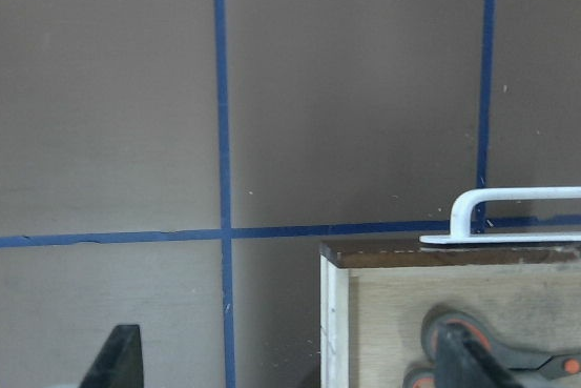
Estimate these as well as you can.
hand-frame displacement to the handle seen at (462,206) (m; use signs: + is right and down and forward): (0.12, -0.01, 0.16)
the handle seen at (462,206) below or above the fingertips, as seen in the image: above
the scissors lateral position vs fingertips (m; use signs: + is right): 0.20
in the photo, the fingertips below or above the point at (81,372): above
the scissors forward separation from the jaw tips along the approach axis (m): 0.18
